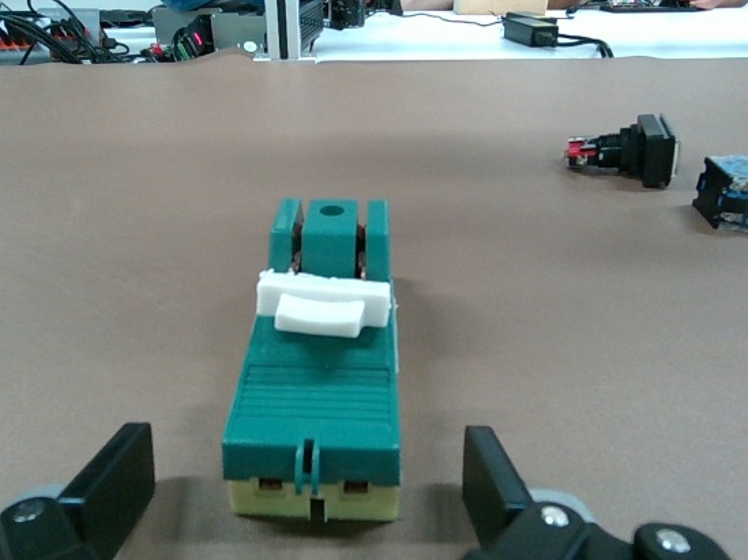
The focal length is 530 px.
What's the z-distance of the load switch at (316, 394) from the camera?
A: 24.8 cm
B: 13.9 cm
B

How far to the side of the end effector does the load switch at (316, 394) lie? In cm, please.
0.4 cm to the right

